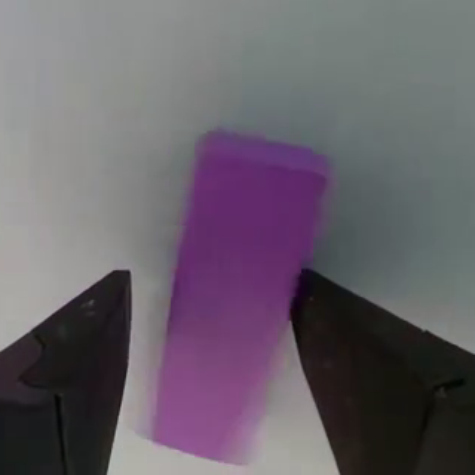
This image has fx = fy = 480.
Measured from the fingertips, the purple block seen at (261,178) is 3.3 cm away.
